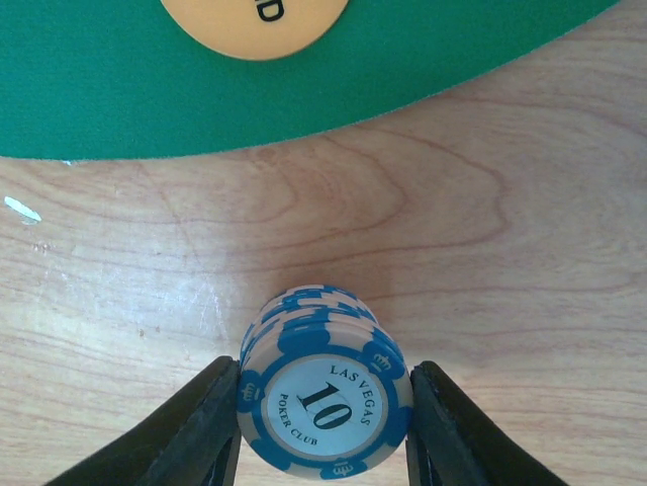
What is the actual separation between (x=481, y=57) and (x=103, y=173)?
10.1cm

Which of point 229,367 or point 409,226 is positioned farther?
point 409,226

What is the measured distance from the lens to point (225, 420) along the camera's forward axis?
61 millimetres

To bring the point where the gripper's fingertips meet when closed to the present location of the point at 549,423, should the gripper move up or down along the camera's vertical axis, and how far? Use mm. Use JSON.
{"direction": "down", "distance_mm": 23}

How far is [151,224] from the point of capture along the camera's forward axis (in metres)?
0.11

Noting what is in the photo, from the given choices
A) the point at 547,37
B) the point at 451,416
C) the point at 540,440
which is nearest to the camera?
the point at 451,416

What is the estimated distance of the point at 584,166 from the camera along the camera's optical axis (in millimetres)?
104

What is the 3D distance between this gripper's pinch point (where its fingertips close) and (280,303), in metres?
0.02

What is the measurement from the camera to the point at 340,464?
86 mm

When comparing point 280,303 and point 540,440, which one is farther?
point 540,440

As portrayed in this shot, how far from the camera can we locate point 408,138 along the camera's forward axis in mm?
102

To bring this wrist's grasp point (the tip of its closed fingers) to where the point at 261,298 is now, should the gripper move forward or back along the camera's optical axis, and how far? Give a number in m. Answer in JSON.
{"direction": "forward", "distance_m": 0.018}

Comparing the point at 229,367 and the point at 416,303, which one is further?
the point at 416,303

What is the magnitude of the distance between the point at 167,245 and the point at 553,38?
0.11m

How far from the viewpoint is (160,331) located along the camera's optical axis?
11.6 cm

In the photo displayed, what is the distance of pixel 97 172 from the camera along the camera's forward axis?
10.5 cm

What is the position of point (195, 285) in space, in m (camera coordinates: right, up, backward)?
(-0.037, -0.012, -0.113)

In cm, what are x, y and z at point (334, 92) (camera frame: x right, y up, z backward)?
(0.2, 3.7, -9.7)

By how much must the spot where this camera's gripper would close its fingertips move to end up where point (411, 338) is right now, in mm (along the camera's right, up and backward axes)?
(25, 5, -21)

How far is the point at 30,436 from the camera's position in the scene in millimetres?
126

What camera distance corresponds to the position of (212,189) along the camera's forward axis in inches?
4.16

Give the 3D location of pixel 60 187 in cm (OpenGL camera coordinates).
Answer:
(-7.1, 1.5, -10.6)

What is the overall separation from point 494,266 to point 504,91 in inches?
1.83

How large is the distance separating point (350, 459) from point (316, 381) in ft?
0.07

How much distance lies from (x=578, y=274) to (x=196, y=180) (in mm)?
109

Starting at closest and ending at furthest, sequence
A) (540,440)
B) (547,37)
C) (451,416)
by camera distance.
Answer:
(451,416) → (547,37) → (540,440)

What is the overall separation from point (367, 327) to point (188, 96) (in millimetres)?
70
